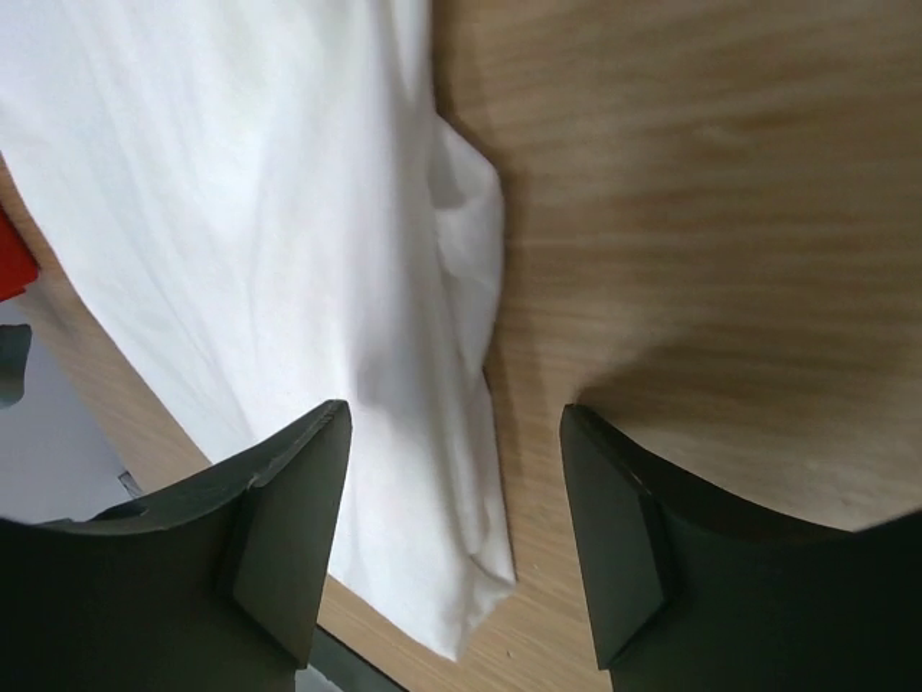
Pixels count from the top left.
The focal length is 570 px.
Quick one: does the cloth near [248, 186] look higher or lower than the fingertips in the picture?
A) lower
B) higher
B) higher
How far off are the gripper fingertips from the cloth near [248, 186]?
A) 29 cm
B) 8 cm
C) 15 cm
B) 8 cm
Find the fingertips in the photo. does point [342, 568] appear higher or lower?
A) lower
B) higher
A) lower
